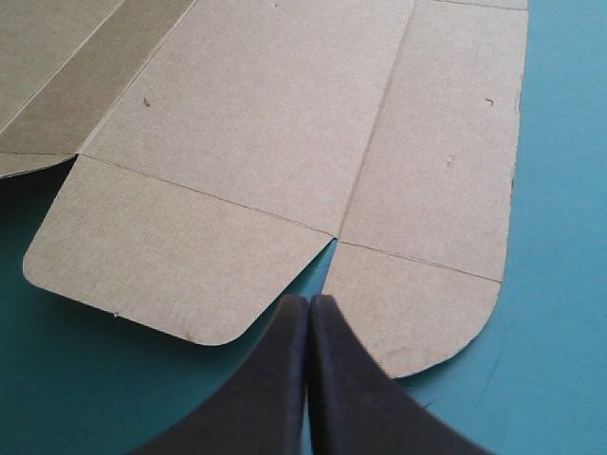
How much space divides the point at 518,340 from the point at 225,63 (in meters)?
0.30

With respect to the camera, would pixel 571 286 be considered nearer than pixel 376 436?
No

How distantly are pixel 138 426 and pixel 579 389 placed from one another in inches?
8.79

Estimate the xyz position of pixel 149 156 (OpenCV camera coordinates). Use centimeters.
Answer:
(-10.9, -3.5, 33.6)

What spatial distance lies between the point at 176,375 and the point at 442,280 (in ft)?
0.52

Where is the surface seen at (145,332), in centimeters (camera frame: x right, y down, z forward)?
(-8.9, 7.2, 26.7)

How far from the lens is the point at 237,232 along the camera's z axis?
29.7 cm

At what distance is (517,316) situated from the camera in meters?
0.26

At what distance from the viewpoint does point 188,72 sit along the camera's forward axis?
1.268ft

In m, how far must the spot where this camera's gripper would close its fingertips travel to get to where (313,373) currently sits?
0.03

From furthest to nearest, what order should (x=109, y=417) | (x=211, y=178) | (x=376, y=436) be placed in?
(x=211, y=178), (x=109, y=417), (x=376, y=436)

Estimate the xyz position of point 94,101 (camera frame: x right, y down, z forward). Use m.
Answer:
(-0.162, -0.081, 0.368)

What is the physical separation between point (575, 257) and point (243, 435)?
0.28 metres

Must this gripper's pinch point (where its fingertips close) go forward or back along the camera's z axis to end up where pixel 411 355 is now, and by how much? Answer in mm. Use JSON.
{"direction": "forward", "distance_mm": 127}

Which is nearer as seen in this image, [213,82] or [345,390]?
[345,390]

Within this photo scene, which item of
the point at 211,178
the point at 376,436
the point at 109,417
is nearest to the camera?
the point at 376,436

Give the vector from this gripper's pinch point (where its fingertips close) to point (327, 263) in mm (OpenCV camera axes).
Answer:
(14, 3, 161)

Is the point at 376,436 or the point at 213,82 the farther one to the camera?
the point at 213,82

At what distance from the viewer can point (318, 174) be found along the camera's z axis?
32.2cm

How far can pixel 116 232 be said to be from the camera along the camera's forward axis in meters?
0.30

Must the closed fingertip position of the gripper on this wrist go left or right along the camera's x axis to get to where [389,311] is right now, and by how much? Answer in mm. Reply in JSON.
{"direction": "right", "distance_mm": 47}

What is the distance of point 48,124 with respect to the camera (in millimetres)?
355

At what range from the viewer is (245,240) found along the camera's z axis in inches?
11.55

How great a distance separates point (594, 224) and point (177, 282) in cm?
25.6

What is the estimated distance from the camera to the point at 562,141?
12.98 inches

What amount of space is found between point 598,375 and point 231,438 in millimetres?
248

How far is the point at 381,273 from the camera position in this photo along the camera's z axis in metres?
0.28
